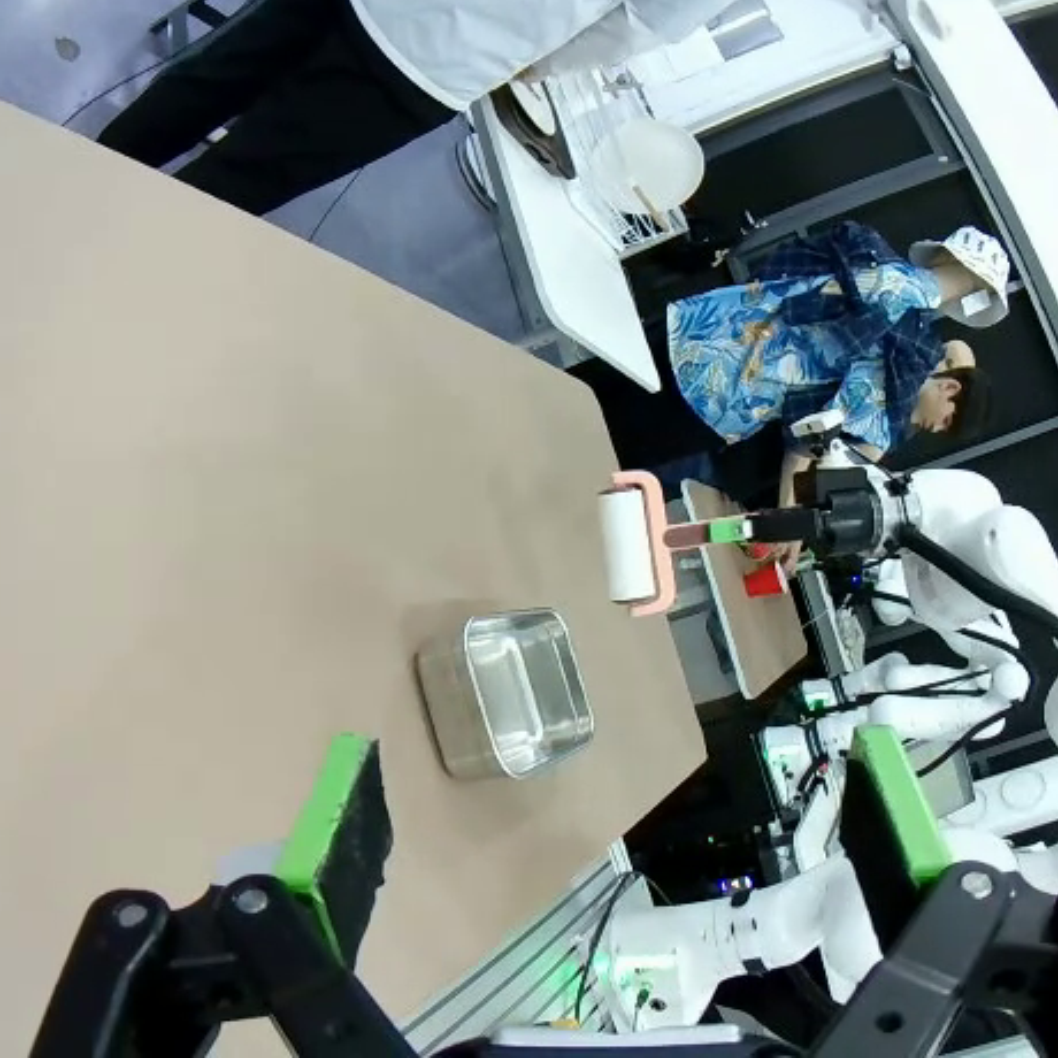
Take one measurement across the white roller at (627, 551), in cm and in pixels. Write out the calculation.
Physical span ≈ 10.3 cm
Edge pixels: (619, 490), (635, 601)
Span in the image = sqrt((635 - 619)^2 + (601 - 490)^2) = 112 px
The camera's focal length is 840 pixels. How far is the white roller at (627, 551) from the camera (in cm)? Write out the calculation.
Distance from the camera = focal length * physical span / span in the image = 840 * 10.3 / 112 = 77.2 cm
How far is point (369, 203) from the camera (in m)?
2.442
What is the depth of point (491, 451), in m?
0.866
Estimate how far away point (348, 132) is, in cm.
104.8
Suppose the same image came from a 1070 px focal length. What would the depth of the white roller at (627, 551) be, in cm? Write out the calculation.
Distance from the camera = focal length * physical span / span in the image = 1070 * 10.3 / 112 = 98.4 cm
